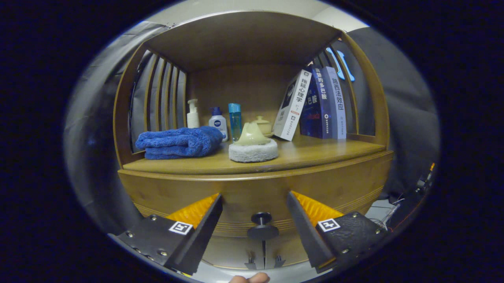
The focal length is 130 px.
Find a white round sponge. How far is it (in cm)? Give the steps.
Pixel: (260, 152)
Opposite edges: (228, 154), (277, 149)
Size in pixels = √((277 - 228)² + (154 - 149)²) = 49 px
Real size ≈ 6.8 cm
Depth = focal length × real size / size in pixels = 130 × 6.8 / 49 = 18.0 cm
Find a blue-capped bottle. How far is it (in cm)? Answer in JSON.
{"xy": [235, 109], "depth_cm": 39.1}
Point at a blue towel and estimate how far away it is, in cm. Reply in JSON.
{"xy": [182, 142], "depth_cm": 19.7}
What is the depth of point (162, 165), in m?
0.17
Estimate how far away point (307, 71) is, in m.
0.30
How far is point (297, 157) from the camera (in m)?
0.17
